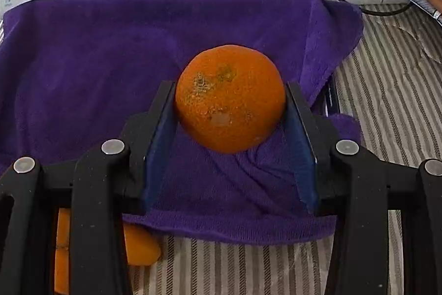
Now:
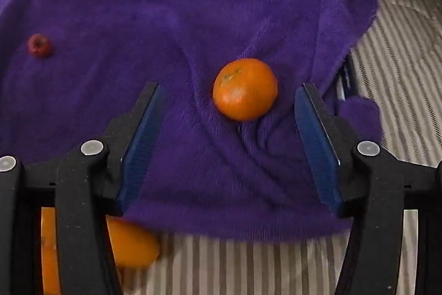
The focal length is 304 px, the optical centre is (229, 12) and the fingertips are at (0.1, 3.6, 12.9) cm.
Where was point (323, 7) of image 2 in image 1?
[310, 29]
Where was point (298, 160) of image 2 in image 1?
[284, 170]
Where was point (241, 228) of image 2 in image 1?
[234, 231]
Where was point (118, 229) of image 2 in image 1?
[128, 229]
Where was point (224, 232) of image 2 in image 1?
[219, 235]
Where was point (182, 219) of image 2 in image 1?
[181, 223]
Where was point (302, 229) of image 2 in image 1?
[289, 233]
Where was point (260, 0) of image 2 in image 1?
[252, 23]
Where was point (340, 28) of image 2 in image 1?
[326, 48]
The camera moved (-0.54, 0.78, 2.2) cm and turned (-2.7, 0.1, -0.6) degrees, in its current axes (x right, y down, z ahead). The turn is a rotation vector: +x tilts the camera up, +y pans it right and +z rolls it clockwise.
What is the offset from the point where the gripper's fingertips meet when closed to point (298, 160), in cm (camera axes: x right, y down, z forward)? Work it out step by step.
Same point in image 1: (284, 170)
Lens distortion: large, but it has little effect on this depth
Corrected for the turn = (284, 170) rotated by (2.7, -0.1, 0.6) degrees = (281, 153)
Parallax in x = 281 − 298 = -17 px
Pixels from centre = 281 − 229 = 52 px
Depth = (focal length × move right − pixels from centre × move ahead) / parallax = (304 × (-0.54) − 52 × 2.2) / (-17) = (-164.16 − 114.4) / (-17) = -278.56 / (-17) = 16.4 cm
Right of the camera ≈ 4.2 cm
Down from the camera ≈ 8.9 cm
Offset = (right, down, depth) − fingertips = (4.2, 8.9, 16.4) − (0.1, 3.6, 12.9) = (4.1, 5.3, 3.5) cm
Between the fingers? no
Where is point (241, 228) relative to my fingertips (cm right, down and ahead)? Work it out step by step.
Same point in image 1: (234, 231)
Lens distortion: too large to triangulate
Depth by eye ≈ 12.0 cm
Right of the camera ≈ 0.6 cm
Down from the camera ≈ 10.5 cm
Offset = (right, down, depth) − fingertips = (0.6, 10.5, 12.0) − (0.1, 3.6, 12.9) = (0.5, 6.9, -0.9) cm
Between the fingers? no
